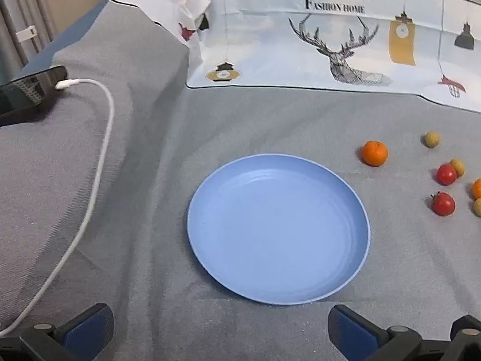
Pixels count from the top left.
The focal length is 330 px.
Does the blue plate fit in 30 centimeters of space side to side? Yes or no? yes
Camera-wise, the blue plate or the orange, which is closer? blue plate
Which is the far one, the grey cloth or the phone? grey cloth
